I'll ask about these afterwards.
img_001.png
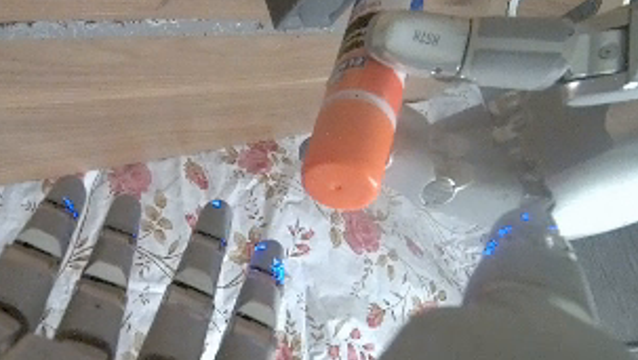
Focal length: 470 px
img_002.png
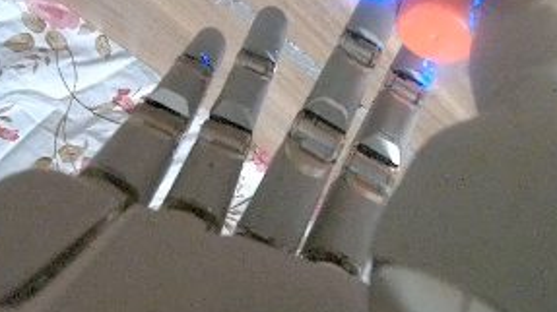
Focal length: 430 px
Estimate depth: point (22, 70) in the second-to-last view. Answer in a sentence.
The depth of point (22, 70) in the second-to-last view is 0.325 m.
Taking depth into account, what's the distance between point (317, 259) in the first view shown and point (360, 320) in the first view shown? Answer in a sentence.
Going straight from point (317, 259) in the first view shown to point (360, 320) in the first view shown covers 0.106 m.
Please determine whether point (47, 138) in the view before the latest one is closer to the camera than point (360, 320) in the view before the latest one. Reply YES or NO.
YES.
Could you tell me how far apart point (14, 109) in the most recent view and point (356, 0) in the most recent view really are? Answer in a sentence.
Point (14, 109) in the most recent view and point (356, 0) in the most recent view sit about 0.379 m from each other.
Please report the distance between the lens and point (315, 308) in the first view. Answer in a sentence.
The photo places point (315, 308) in the first view at a depth of 0.673 m.
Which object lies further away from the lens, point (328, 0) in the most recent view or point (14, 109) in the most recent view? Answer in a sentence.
Measured from the camera, the farther of point (328, 0) in the most recent view and point (14, 109) in the most recent view is point (14, 109) in the most recent view.
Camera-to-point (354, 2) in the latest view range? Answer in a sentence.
Point (354, 2) in the latest view appears at a camera distance of 0.201 m.
